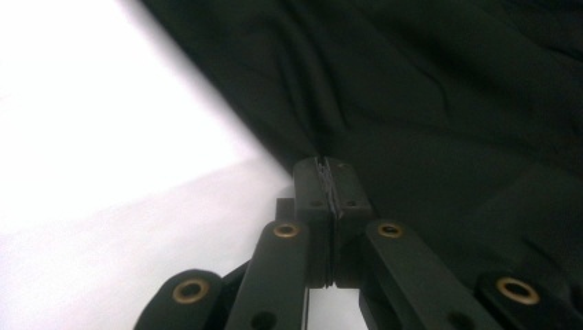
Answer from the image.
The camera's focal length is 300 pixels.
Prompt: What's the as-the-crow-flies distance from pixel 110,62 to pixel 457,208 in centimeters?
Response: ~15.2 cm

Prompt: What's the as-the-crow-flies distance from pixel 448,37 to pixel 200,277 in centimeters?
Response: ~18.2 cm

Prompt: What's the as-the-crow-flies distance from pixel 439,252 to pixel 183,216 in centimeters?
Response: ~9.8 cm

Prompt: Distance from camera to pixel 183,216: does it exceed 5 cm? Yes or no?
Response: yes

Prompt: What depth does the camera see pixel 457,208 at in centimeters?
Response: ~13.1 cm

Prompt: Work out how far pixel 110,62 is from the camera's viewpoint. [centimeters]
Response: ~10.8 cm

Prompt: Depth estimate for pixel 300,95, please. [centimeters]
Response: ~11.7 cm

